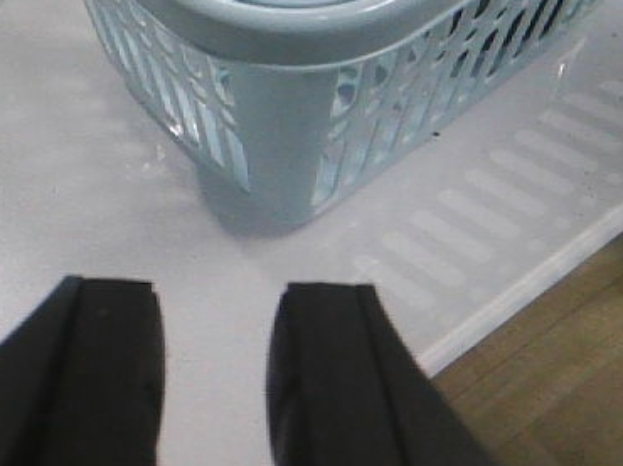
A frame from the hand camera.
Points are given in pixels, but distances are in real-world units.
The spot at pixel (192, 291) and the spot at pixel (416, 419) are 314 mm apart.
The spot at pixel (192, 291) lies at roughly 394 mm from the camera.
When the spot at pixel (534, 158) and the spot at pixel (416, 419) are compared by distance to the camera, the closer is the spot at pixel (416, 419).
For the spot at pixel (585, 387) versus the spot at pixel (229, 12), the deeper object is the spot at pixel (585, 387).
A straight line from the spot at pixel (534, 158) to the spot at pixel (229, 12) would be 248 mm long.
